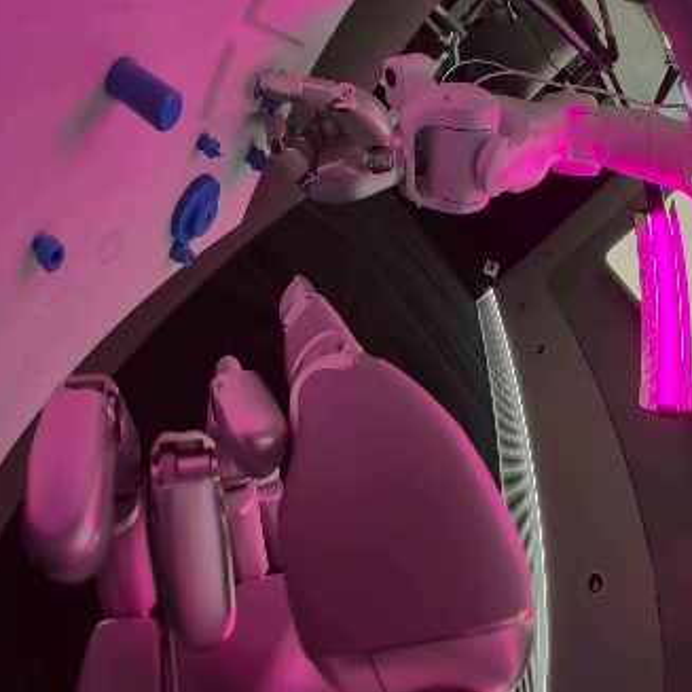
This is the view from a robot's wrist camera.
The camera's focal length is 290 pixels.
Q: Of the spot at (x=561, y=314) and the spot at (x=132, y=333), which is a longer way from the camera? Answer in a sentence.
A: The spot at (x=561, y=314) is more distant.
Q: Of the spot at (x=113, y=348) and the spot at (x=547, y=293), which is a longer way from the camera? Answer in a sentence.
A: The spot at (x=547, y=293) is more distant.
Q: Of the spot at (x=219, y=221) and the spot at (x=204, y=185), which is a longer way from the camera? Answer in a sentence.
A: The spot at (x=219, y=221) is more distant.
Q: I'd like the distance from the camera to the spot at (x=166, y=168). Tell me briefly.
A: Depth: 18.0 centimetres.
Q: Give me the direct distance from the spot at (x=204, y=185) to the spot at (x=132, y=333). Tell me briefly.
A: Straight line: 17.4 centimetres.
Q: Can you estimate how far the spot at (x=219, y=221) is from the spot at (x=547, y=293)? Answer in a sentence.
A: My estimate is 256.5 centimetres.
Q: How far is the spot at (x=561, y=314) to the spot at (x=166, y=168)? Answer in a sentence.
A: That's roughly 243.9 centimetres.
